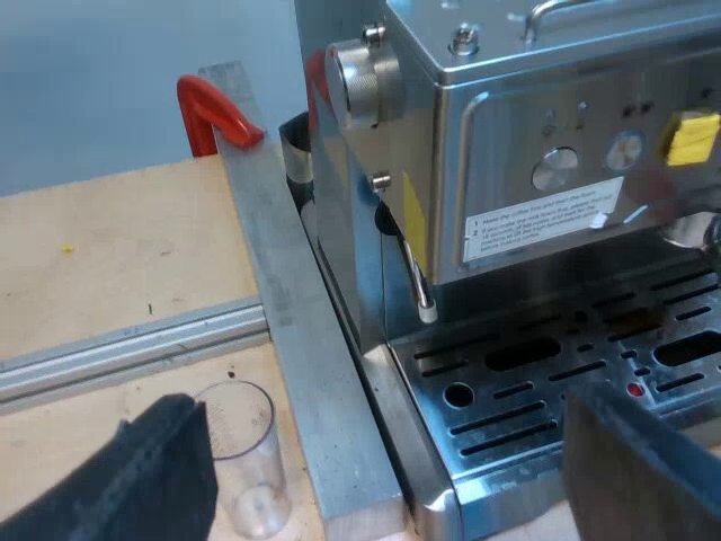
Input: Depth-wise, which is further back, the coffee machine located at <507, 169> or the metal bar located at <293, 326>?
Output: the metal bar
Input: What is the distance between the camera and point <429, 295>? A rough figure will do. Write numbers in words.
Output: forty-six centimetres
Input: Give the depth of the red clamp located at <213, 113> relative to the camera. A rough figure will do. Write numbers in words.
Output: sixty-eight centimetres
